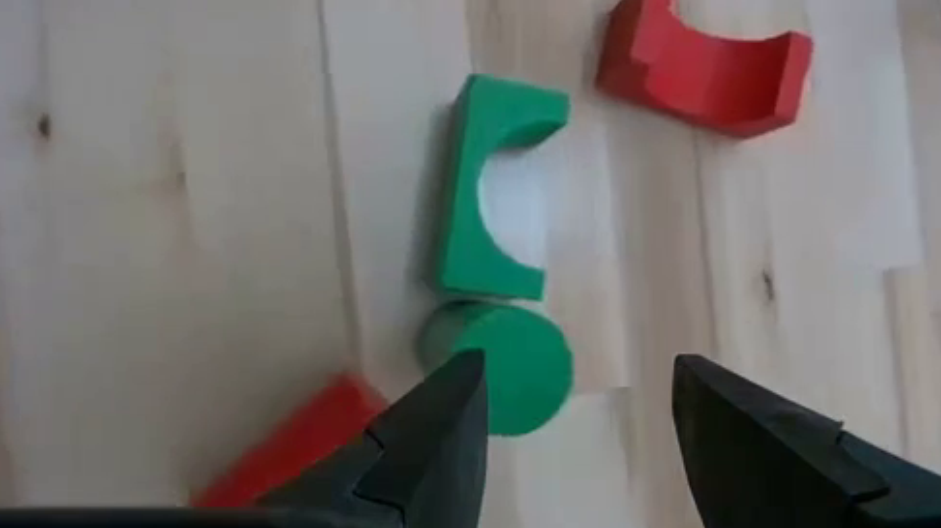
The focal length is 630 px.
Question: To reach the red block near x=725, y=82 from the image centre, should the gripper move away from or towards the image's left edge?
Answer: away from

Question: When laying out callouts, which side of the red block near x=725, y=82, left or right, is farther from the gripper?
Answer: right

